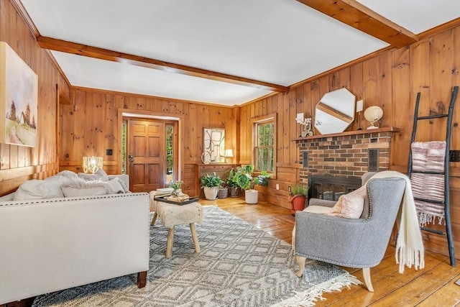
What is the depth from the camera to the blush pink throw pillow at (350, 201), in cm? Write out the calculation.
Edges: (332, 208), (364, 208)
Real size across the view ≈ 24.6 cm
Size in pixels = 364 - 332 = 32 px
Focal length ≈ 240 px
Distance = focal length × real size / size in pixels = 240 × 24.6 / 32 = 184.5 cm
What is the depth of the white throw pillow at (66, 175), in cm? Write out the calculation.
Edges: (57, 172), (78, 178)
Real size across the view ≈ 22.3 cm
Size in pixels = √((78 - 57)² + (178 - 172)²) = 22 px
Distance = focal length × real size / size in pixels = 240 × 22.3 / 22 = 243.3 cm
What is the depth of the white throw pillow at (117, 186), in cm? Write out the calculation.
Edges: (114, 177), (122, 193)
Real size across the view ≈ 14.0 cm
Size in pixels = √((122 - 114)² + (193 - 177)²) = 18 px
Distance = focal length × real size / size in pixels = 240 × 14.0 / 18 = 186.7 cm
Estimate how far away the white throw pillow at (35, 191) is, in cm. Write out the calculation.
Edges: (14, 193), (61, 190)
Real size across the view ≈ 31.5 cm
Size in pixels = √((61 - 14)² + (193 - 190)²) = 47 px
Distance = focal length × real size / size in pixels = 240 × 31.5 / 47 = 160.9 cm
